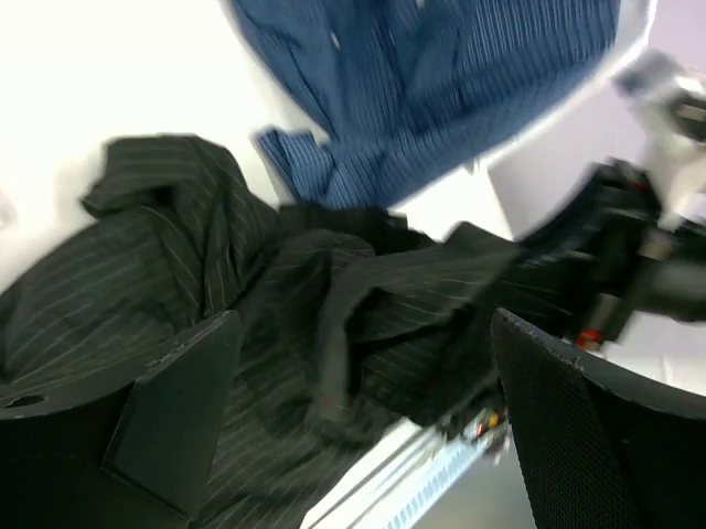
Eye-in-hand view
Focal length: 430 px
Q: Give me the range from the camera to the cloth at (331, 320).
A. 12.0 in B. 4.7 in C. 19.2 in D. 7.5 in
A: A.
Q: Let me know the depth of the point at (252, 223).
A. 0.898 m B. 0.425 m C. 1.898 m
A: B.
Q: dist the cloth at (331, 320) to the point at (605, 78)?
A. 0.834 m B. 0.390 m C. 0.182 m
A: B.
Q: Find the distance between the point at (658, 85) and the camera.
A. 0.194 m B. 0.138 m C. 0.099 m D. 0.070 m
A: A.
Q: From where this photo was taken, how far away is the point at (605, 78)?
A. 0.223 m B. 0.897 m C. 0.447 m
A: C.
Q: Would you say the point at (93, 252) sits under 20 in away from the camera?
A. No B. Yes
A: B.
